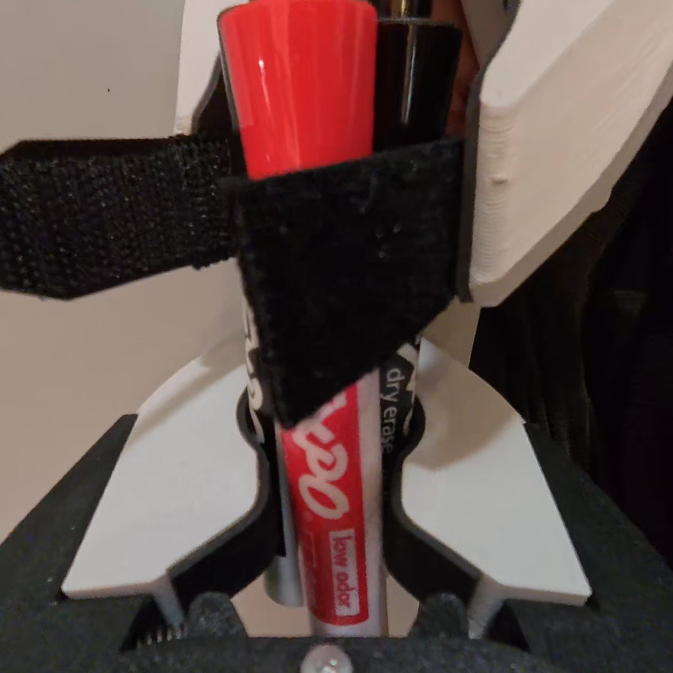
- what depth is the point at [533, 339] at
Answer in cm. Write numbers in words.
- twenty-eight centimetres
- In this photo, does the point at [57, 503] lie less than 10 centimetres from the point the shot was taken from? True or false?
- true
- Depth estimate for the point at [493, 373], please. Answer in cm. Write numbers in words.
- twenty-nine centimetres
